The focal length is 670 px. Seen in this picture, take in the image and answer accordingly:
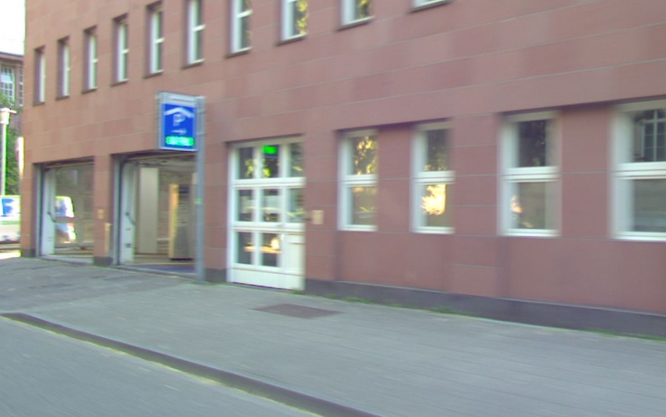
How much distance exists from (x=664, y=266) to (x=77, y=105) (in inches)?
572

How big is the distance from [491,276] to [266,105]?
520cm

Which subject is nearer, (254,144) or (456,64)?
(456,64)

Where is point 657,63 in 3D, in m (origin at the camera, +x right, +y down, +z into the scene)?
(3.39, -1.47, 6.55)

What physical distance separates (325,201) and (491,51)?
11.7 feet

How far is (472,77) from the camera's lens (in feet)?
27.2

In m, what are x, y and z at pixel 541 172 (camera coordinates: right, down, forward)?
(2.52, -0.42, 7.78)

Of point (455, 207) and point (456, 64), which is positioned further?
point (455, 207)

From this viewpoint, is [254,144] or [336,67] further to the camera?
[254,144]

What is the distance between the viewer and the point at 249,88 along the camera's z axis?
11.9m

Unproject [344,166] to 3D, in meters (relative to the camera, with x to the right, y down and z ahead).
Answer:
(0.20, -0.62, 10.36)

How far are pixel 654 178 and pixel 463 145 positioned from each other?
244 centimetres

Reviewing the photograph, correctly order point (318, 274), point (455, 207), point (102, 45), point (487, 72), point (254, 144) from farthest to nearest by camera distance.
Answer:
point (102, 45) → point (254, 144) → point (318, 274) → point (455, 207) → point (487, 72)

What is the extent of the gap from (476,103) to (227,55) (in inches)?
226

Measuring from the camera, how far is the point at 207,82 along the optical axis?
41.6ft

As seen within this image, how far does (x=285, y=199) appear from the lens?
11.5 metres

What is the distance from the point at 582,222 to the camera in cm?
730

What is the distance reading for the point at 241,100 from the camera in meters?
12.1

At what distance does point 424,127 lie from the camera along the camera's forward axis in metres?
9.22

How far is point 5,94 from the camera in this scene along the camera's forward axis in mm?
43662

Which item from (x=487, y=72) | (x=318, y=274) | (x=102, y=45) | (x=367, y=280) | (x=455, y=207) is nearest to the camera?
(x=487, y=72)

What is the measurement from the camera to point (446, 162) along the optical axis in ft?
30.7

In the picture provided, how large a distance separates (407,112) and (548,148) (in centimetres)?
205
